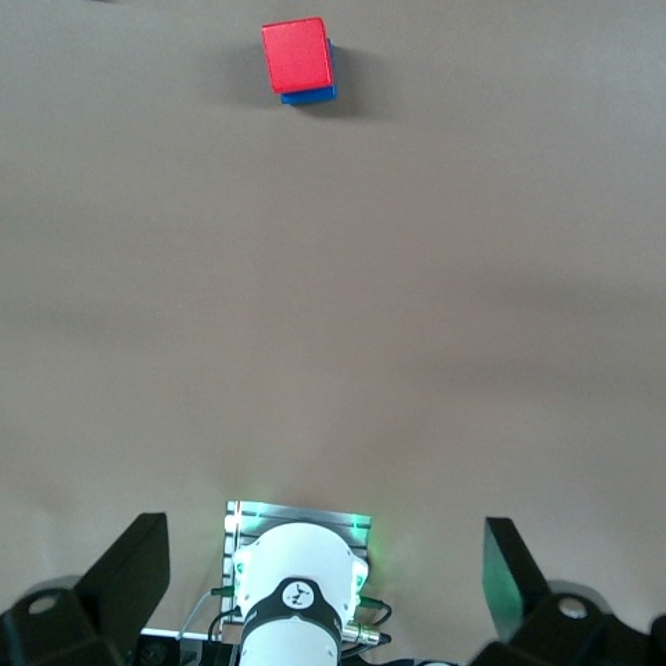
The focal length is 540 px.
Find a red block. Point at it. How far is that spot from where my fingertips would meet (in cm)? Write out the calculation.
Where the fingertips would meet: pixel (331, 530), depth ≈ 16.4 cm
Red block: pixel (297, 47), depth ≈ 42.5 cm
Ahead = object depth − fingertip depth = 42.5 − 16.4 = 26.1 cm
Right of the fingertips ≈ -4.5 cm
Down from the fingertips ≈ -28.9 cm
Total distance = √(ahead² + right² + down²) = √(26.1² + (-4.5)² + (-28.9)²) = 39.2 cm
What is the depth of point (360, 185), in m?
0.556
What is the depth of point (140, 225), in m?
0.569
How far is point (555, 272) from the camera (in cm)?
59.7
